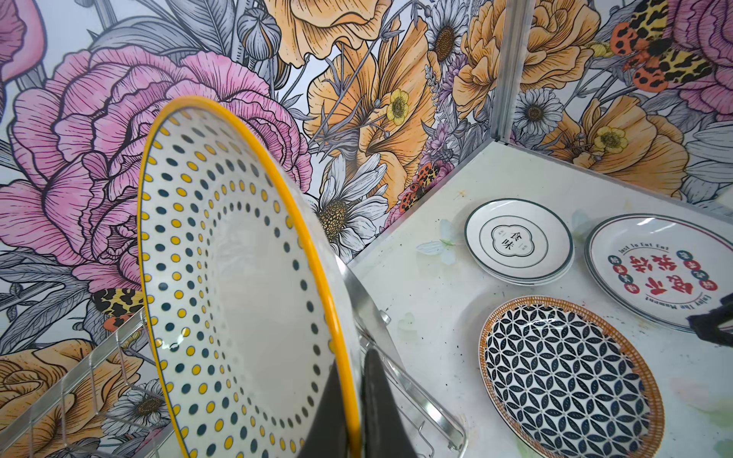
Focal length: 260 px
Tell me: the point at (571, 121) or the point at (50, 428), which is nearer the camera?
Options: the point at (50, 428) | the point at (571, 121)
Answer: the point at (50, 428)
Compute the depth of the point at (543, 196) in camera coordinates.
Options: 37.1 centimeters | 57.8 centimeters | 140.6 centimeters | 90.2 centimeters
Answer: 57.8 centimeters
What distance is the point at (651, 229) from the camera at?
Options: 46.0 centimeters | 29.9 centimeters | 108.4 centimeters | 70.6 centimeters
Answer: 46.0 centimeters
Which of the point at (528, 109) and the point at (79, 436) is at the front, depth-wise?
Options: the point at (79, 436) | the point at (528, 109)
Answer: the point at (79, 436)
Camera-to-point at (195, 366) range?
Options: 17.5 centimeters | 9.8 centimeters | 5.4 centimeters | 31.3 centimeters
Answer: 17.5 centimeters
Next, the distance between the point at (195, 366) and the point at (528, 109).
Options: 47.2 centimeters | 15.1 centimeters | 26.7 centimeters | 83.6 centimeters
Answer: 83.6 centimeters
